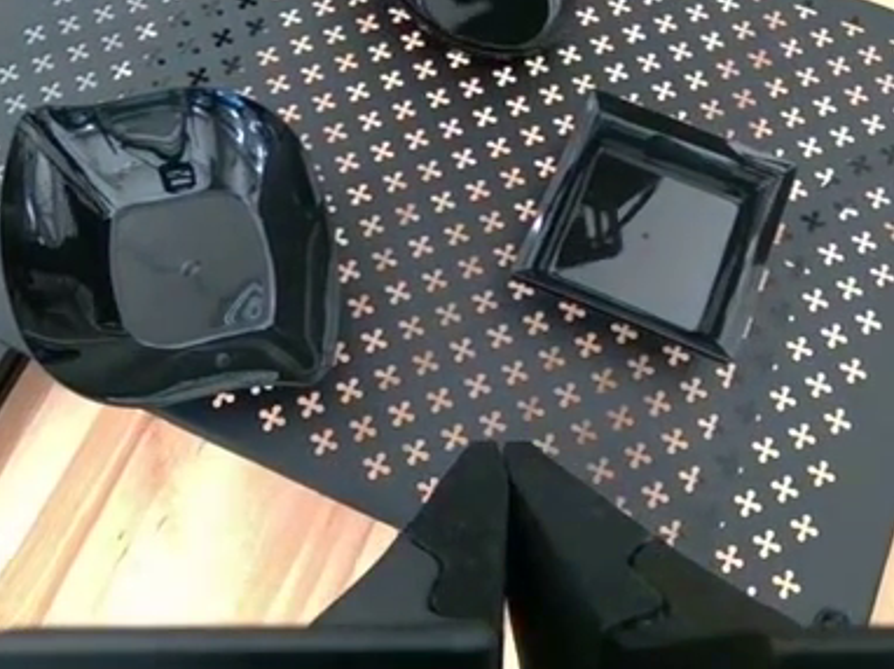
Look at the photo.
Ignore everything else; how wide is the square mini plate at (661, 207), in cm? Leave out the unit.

6.4

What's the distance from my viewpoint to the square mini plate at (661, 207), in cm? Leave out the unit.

21.8

